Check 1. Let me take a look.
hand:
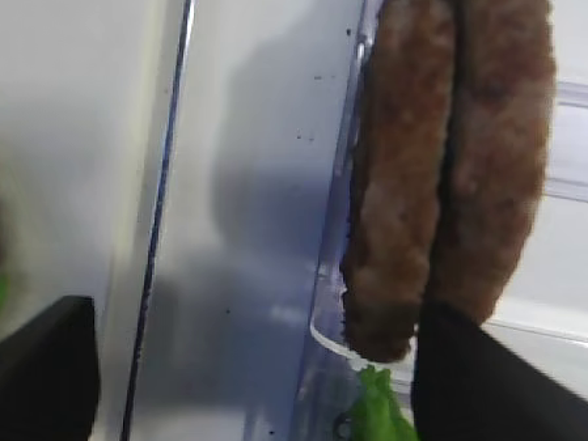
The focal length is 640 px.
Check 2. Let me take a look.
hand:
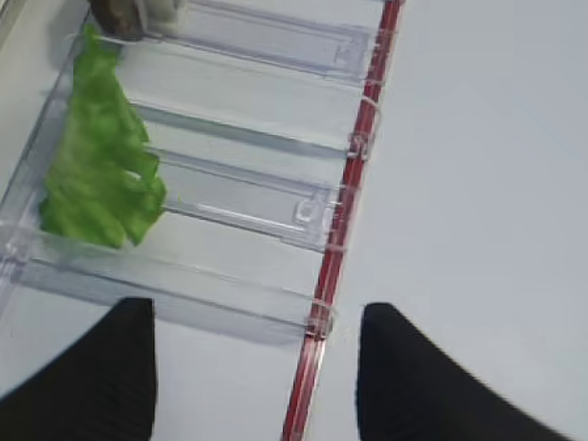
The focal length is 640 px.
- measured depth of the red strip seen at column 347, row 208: 14 in
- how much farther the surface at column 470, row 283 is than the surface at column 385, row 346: 10 in
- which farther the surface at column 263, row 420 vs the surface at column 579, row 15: the surface at column 579, row 15
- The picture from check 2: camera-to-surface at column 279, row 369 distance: 13 in
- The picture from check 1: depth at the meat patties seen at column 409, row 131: 5 in
